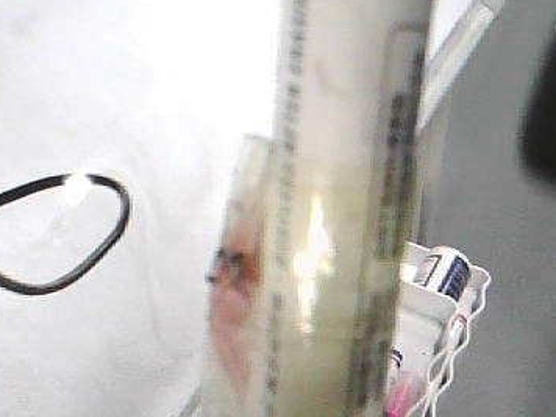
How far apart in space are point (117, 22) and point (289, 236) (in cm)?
24.0

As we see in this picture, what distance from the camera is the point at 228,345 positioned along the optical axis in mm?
93

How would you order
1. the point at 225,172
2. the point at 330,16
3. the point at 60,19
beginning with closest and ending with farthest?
the point at 330,16, the point at 60,19, the point at 225,172

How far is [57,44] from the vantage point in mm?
278

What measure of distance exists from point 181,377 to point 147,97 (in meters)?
0.106

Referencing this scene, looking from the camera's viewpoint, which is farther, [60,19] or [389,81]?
[60,19]

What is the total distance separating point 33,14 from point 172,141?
2.56 inches

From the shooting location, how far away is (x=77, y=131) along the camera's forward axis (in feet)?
0.895

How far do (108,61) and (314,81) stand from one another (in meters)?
0.228

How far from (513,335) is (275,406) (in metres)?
1.341

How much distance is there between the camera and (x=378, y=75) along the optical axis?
2.94 inches

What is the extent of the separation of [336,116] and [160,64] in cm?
24.1

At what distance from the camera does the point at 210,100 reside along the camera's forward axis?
318 mm

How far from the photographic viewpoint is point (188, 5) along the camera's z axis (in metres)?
0.326

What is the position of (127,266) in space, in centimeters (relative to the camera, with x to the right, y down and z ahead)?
(-5.3, 2.0, 27.0)

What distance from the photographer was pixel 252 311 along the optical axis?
8.6 centimetres

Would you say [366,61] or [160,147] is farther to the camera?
[160,147]

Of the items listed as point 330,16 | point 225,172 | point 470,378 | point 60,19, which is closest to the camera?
point 330,16

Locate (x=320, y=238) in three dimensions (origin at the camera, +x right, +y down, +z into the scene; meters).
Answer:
(0.004, 0.003, 0.078)

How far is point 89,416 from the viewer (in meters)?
0.245

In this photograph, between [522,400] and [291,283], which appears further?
[522,400]

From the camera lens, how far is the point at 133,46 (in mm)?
300

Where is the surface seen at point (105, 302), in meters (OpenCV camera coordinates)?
(-0.058, 0.032, 0.260)
